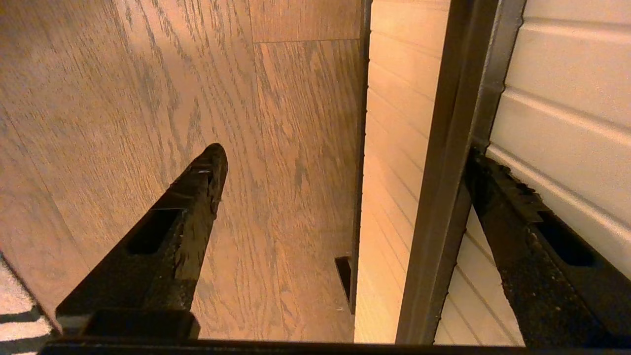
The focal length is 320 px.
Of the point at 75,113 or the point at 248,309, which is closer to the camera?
the point at 75,113

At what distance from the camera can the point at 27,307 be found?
1.417 ft

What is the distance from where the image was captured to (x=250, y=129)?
368 millimetres

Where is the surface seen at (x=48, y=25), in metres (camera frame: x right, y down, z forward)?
(-0.244, -0.138, 0.284)

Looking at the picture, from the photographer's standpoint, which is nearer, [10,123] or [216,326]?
[10,123]

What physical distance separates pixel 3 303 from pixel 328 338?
50.2 cm

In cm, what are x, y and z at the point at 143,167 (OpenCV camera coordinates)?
(-20.3, -1.3, 36.9)

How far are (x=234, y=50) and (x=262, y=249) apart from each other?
0.28 meters

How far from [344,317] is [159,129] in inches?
17.81

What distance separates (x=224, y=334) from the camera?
546 millimetres

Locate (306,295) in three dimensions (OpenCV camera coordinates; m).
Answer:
(-0.018, 0.198, 0.534)

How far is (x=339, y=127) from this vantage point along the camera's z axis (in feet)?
1.27

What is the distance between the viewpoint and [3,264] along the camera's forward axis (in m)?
0.40

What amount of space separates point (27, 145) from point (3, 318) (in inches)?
10.93

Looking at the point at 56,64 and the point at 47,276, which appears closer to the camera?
the point at 56,64

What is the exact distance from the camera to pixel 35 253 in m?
0.40

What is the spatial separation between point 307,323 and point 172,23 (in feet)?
1.68

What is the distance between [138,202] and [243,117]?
174 mm

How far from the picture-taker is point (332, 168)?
1.361 feet

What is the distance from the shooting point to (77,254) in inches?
16.19

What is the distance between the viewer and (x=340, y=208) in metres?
0.45
